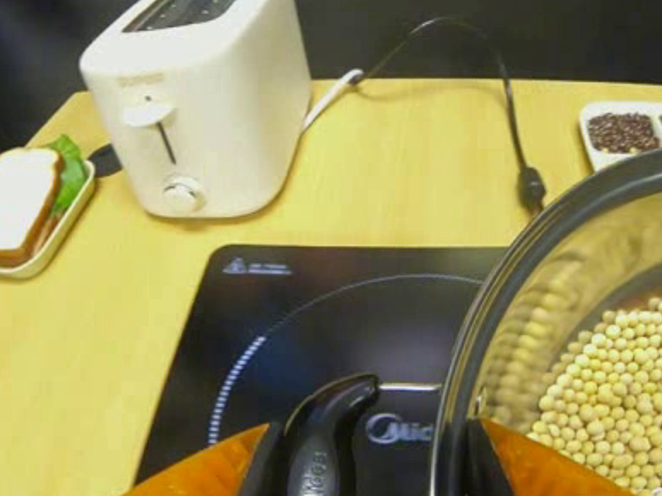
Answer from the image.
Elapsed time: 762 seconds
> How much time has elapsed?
The elapsed time is 762 seconds.
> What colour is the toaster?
White or cream
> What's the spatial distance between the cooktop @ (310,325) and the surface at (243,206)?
15.4 centimetres
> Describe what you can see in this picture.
A black cooktop sits on a light wooden table, with a toaster behind it and a sandwich in a small dish on the left. On the right, a pan or pot holding round, pale yellow beans is held by its handle between orange gripper fingers. A small dish of dark beans or grains is near the back right.
